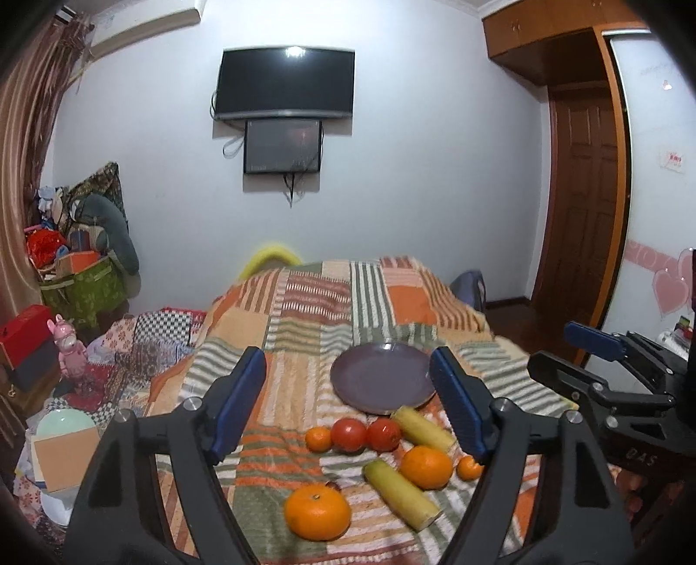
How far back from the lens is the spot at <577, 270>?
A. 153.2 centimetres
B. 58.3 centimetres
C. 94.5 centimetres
A. 153.2 centimetres
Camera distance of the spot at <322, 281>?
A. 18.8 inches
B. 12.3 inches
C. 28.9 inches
C. 28.9 inches
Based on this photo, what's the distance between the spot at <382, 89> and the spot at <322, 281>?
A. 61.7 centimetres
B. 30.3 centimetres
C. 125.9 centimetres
C. 125.9 centimetres
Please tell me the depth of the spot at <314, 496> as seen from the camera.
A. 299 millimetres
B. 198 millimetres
B. 198 millimetres
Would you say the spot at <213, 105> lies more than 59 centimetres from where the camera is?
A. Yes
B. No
A. Yes
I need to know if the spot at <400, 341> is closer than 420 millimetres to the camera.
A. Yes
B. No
B. No
